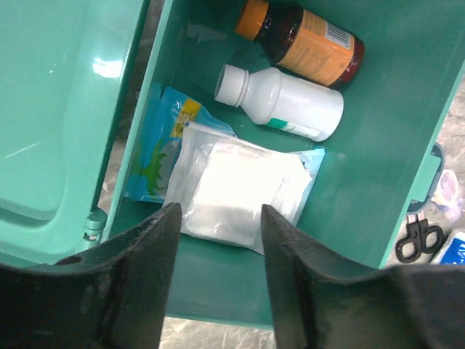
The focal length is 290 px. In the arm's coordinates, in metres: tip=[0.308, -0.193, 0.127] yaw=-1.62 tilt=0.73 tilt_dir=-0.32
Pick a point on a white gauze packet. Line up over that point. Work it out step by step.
White gauze packet: at (240, 190)
Spot straight below the gripper: (213, 185)
Gap right in the picture ≈ 0.021 m
Gap up in the picture ≈ -0.005 m
Picture right, in the arm's axes = (cos(yaw), sin(yaw)) = (cos(-1.62), sin(-1.62)) = (-0.049, -0.999)
Picture up, in the arm's axes = (-sin(yaw), cos(yaw)) = (0.999, -0.049)
Move = gap right * picture right + gap up * picture up = 0.021 * (-0.049, -0.999) + (-0.005) * (0.999, -0.049) = (-0.006, -0.021) m
Target = tip + move = (0.308, -0.193) + (-0.006, -0.021) = (0.302, -0.214) m
Distance to move = sqrt((-0.006)^2 + (-0.021)^2) = 0.022 m
Lined up before moving (within 0.02 m)? 0.022 >= 0.02, so no
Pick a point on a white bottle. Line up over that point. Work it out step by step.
White bottle: at (282, 102)
Spot straight below the gripper: (213, 185)
Gap right in the picture ≈ 0.053 m
Gap up in the picture ≈ 0.062 m
Picture right, in the arm's axes = (cos(yaw), sin(yaw)) = (cos(-1.62), sin(-1.62)) = (-0.049, -0.999)
Picture up, in the arm's axes = (-sin(yaw), cos(yaw)) = (0.999, -0.049)
Move = gap right * picture right + gap up * picture up = 0.053 * (-0.049, -0.999) + 0.062 * (0.999, -0.049) = (0.059, -0.056) m
Target = tip + move = (0.308, -0.193) + (0.059, -0.056) = (0.367, -0.249) m
Distance to move = sqrt(0.059^2 + (-0.056)^2) = 0.081 m
Lined up before moving (within 0.02 m)? 0.081 >= 0.02, so no
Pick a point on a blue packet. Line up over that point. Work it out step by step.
Blue packet: at (156, 153)
Spot straight below the gripper: (213, 185)
Gap right in the picture ≈ -0.042 m
Gap up in the picture ≈ 0.023 m
Picture right, in the arm's axes = (cos(yaw), sin(yaw)) = (cos(-1.62), sin(-1.62)) = (-0.049, -0.999)
Picture up, in the arm's axes = (-sin(yaw), cos(yaw)) = (0.999, -0.049)
Move = gap right * picture right + gap up * picture up = -0.042 * (-0.049, -0.999) + 0.023 * (0.999, -0.049) = (0.025, 0.041) m
Target = tip + move = (0.308, -0.193) + (0.025, 0.041) = (0.333, -0.152) m
Distance to move = sqrt(0.025^2 + 0.041^2) = 0.048 m
Lined up before moving (within 0.02 m)? 0.048 >= 0.02, so no
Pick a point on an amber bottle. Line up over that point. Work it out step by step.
Amber bottle: at (309, 43)
Spot straight below the gripper: (213, 185)
Gap right in the picture ≈ 0.072 m
Gap up in the picture ≈ 0.105 m
Picture right, in the arm's axes = (cos(yaw), sin(yaw)) = (cos(-1.62), sin(-1.62)) = (-0.049, -0.999)
Picture up, in the arm's axes = (-sin(yaw), cos(yaw)) = (0.999, -0.049)
Move = gap right * picture right + gap up * picture up = 0.072 * (-0.049, -0.999) + 0.105 * (0.999, -0.049) = (0.101, -0.077) m
Target = tip + move = (0.308, -0.193) + (0.101, -0.077) = (0.409, -0.270) m
Distance to move = sqrt(0.101^2 + (-0.077)^2) = 0.127 m
Lined up before moving (within 0.02 m)? 0.127 >= 0.02, so no
